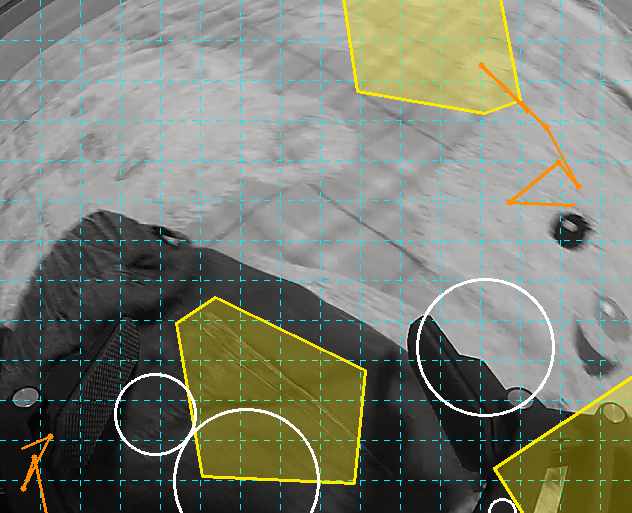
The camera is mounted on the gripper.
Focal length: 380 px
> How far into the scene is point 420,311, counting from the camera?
0.172 meters
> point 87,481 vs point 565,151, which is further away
point 565,151
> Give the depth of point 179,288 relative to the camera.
0.120 meters
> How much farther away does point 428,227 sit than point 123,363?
0.091 meters
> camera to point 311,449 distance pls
0.125 meters
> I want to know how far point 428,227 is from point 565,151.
0.135 meters
